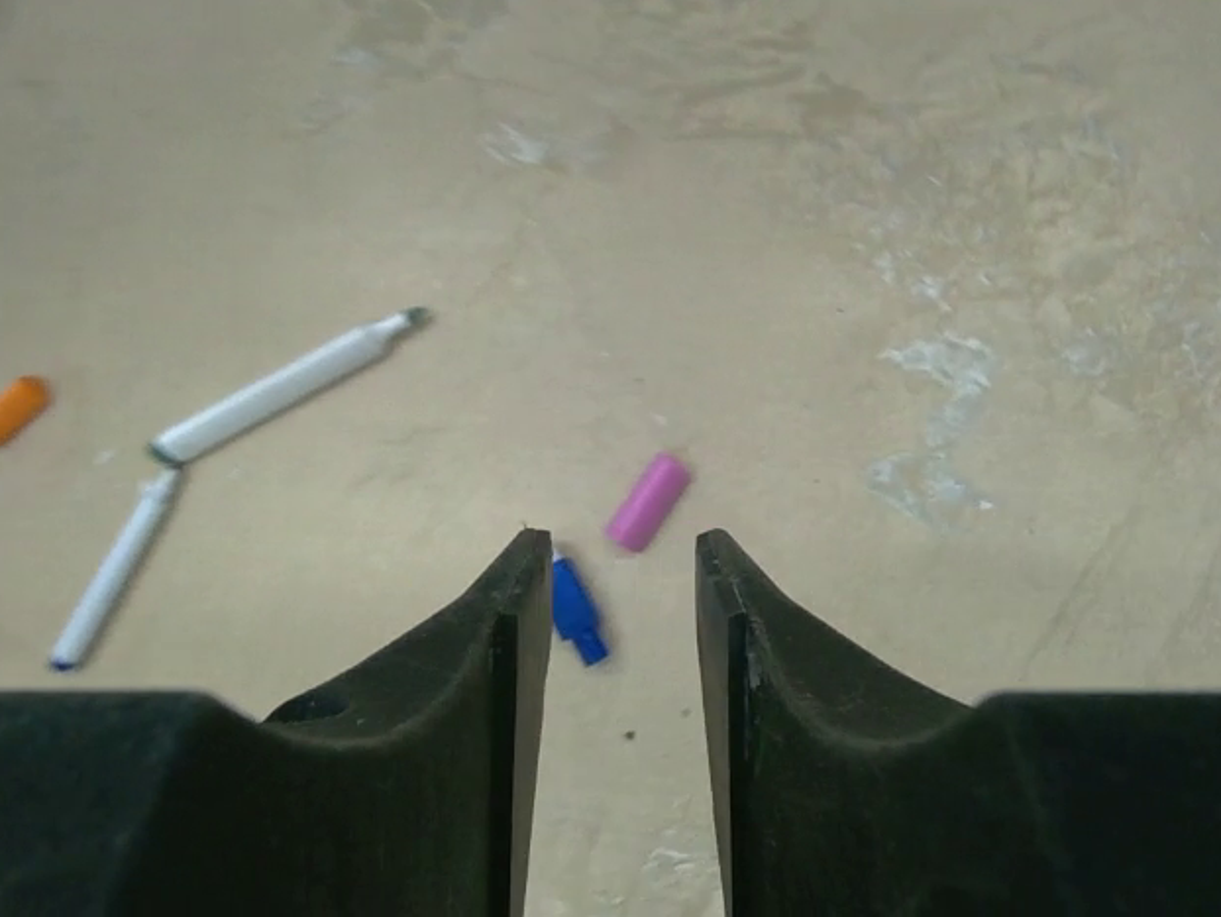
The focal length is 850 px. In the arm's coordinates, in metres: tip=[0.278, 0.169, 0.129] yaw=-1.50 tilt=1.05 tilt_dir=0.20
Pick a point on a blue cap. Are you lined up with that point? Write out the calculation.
Blue cap: pixel (572, 607)
Going straight down, the gripper lands at: (716, 561)
Error right in the image: about -0.042 m
Error up in the image: about -0.014 m
Image right, in the arm's axes = (cos(yaw), sin(yaw)) = (cos(-1.50), sin(-1.50)) = (0.071, -0.997)
Image up, in the arm's axes = (-sin(yaw), cos(yaw)) = (0.997, 0.071)
Move = error right * image right + error up * image up = -0.042 * (0.071, -0.997) + (-0.014) * (0.997, 0.071) = (-0.017, 0.041) m
Target = tip + move = (0.278, 0.169) + (-0.017, 0.041) = (0.261, 0.210) m
Distance to move = sqrt((-0.017)^2 + 0.041^2) = 0.044 m
Lined up (within 0.02 m)? 0.044 >= 0.02, so no
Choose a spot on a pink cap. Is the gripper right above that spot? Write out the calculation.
Pink cap: pixel (666, 480)
Going straight down, the gripper lands at: (716, 561)
Error right in the image: about -0.013 m
Error up in the image: about 0.024 m
Image right, in the arm's axes = (cos(yaw), sin(yaw)) = (cos(-1.50), sin(-1.50)) = (0.071, -0.997)
Image up, in the arm's axes = (-sin(yaw), cos(yaw)) = (0.997, 0.071)
Move = error right * image right + error up * image up = -0.013 * (0.071, -0.997) + 0.024 * (0.997, 0.071) = (0.023, 0.015) m
Target = tip + move = (0.278, 0.169) + (0.023, 0.015) = (0.301, 0.184) m
Distance to move = sqrt(0.023^2 + 0.015^2) = 0.027 m
Lined up (within 0.02 m)? 0.027 >= 0.02, so no
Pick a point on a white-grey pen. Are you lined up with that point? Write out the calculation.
White-grey pen: pixel (93, 611)
Going straight down, the gripper lands at: (716, 561)
Error right in the image: about -0.221 m
Error up in the image: about -0.016 m
Image right, in the arm's axes = (cos(yaw), sin(yaw)) = (cos(-1.50), sin(-1.50)) = (0.071, -0.997)
Image up, in the arm's axes = (-sin(yaw), cos(yaw)) = (0.997, 0.071)
Move = error right * image right + error up * image up = -0.221 * (0.071, -0.997) + (-0.016) * (0.997, 0.071) = (-0.032, 0.219) m
Target = tip + move = (0.278, 0.169) + (-0.032, 0.219) = (0.246, 0.388) m
Distance to move = sqrt((-0.032)^2 + 0.219^2) = 0.221 m
Lined up (within 0.02 m)? 0.221 >= 0.02, so no
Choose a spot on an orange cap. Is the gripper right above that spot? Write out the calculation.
Orange cap: pixel (18, 405)
Going straight down, the gripper lands at: (716, 561)
Error right in the image: about -0.258 m
Error up in the image: about 0.060 m
Image right, in the arm's axes = (cos(yaw), sin(yaw)) = (cos(-1.50), sin(-1.50)) = (0.071, -0.997)
Image up, in the arm's axes = (-sin(yaw), cos(yaw)) = (0.997, 0.071)
Move = error right * image right + error up * image up = -0.258 * (0.071, -0.997) + 0.060 * (0.997, 0.071) = (0.042, 0.261) m
Target = tip + move = (0.278, 0.169) + (0.042, 0.261) = (0.320, 0.430) m
Distance to move = sqrt(0.042^2 + 0.261^2) = 0.264 m
Lined up (within 0.02 m)? 0.264 >= 0.02, so no
